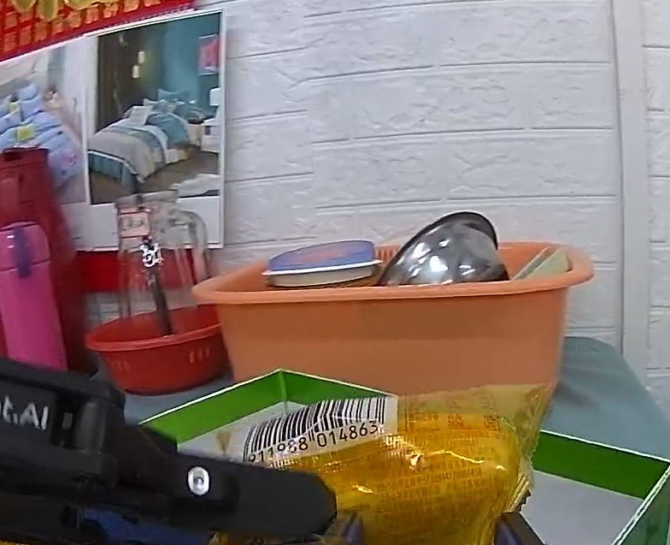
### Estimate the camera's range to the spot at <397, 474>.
13.0 centimeters

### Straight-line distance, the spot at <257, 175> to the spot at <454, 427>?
61.5 centimeters

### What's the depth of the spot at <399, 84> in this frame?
67.1 centimeters

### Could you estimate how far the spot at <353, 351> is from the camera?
46.1 centimeters

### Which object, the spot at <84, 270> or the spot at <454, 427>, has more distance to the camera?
the spot at <84, 270>

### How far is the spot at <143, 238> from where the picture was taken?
66.2 centimeters

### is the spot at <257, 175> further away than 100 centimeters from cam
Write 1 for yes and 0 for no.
0

